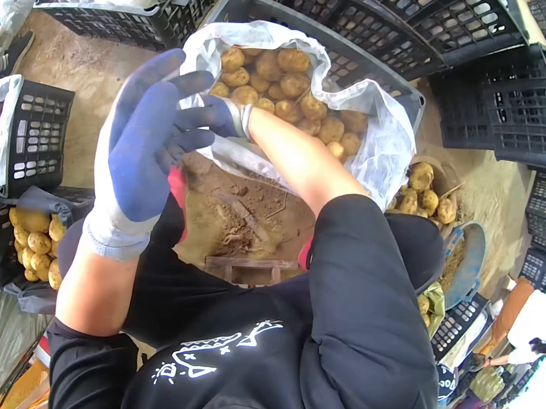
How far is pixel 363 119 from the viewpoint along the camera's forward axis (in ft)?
2.056

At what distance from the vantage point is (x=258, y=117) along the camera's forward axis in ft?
1.268

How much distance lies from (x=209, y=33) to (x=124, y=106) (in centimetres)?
31.4

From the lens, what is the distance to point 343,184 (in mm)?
289

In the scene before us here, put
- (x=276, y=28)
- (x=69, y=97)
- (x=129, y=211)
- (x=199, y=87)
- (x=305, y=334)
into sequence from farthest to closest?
(x=69, y=97) > (x=276, y=28) > (x=305, y=334) > (x=199, y=87) > (x=129, y=211)

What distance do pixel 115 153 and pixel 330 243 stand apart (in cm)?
21.6

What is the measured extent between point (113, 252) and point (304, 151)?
10.25 inches

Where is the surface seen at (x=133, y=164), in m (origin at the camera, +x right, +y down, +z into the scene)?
(-0.085, -0.025, 0.130)

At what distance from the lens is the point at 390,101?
0.455 m

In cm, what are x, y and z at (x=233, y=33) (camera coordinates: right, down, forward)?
(-6.5, -32.3, 36.9)

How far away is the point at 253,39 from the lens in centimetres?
38.7

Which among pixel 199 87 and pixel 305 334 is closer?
pixel 199 87

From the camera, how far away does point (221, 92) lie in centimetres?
58.8

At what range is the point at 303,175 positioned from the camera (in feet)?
1.065

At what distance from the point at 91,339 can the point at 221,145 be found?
371 mm

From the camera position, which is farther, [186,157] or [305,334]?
[186,157]

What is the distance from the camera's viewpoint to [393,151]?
460 mm

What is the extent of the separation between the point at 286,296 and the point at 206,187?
0.411 meters

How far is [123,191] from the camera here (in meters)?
0.136

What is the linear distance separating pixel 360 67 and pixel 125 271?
57.8 cm

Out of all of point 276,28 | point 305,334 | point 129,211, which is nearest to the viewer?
point 129,211

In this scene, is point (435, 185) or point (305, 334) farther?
point (435, 185)

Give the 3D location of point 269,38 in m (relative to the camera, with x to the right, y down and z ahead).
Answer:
(0.002, -0.327, 0.398)
